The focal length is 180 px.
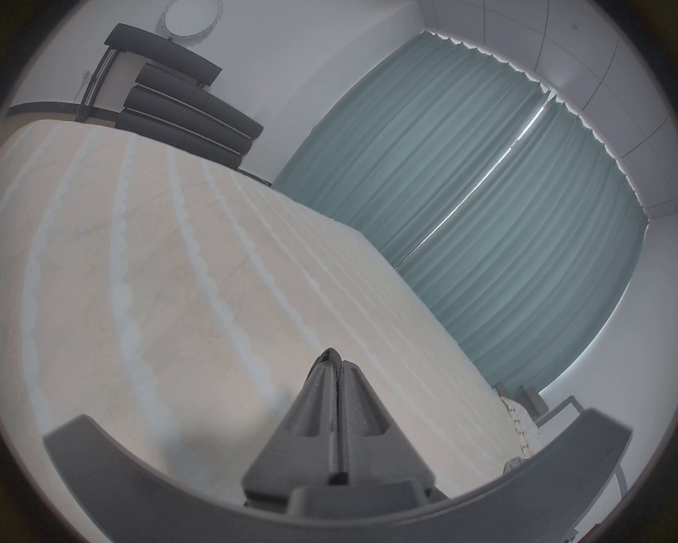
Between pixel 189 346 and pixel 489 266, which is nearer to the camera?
pixel 189 346

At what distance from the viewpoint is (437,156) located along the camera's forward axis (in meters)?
1.232

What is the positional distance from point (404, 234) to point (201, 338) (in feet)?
4.877

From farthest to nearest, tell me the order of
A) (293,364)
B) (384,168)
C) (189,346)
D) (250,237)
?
1. (384,168)
2. (250,237)
3. (293,364)
4. (189,346)

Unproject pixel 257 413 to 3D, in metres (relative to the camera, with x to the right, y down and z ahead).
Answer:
(-0.057, 0.099, 0.102)

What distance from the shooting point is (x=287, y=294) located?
8.80 inches

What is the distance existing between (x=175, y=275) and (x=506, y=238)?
1.672 m

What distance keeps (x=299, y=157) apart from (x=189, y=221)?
6.715 ft

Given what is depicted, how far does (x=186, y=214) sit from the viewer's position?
18.2cm

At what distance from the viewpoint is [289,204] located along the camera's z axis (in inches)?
20.57

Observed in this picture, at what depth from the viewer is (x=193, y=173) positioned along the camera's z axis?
0.247 meters

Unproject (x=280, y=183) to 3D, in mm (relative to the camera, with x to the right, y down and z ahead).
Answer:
(-676, -1026, 1968)

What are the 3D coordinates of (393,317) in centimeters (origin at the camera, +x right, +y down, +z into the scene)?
(13.5, 11.3, 43.4)

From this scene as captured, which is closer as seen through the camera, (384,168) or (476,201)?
(476,201)

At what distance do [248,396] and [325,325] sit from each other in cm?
13.5

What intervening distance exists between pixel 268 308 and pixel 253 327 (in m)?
0.033

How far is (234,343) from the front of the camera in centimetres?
13.0

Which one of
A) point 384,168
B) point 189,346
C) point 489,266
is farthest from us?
point 384,168

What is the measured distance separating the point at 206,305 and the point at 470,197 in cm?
161.2

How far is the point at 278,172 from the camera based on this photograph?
1.953 meters

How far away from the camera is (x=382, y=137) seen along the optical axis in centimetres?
141.7

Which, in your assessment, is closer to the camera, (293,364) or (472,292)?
(293,364)

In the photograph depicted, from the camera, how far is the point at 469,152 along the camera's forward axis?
43.30 inches
